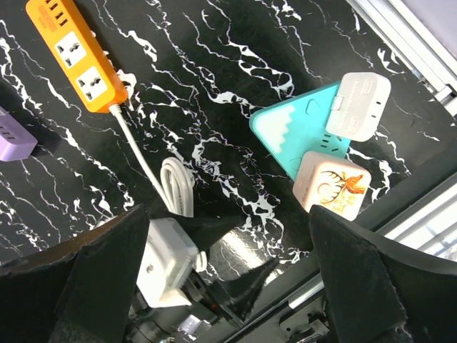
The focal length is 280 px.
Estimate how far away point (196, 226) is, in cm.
30.2
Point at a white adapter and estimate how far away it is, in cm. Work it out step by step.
Location: (362, 96)
Opposite edges: (347, 137), (370, 72)
Size in pixels = sqrt((370 - 347)^2 + (137 - 72)^2) = 69 px
True size ≈ 6.4 cm
Depth = focal length * true size / size in pixels = 280 * 6.4 / 69 = 26.0 cm
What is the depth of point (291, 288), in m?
0.413
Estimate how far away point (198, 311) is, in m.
0.251
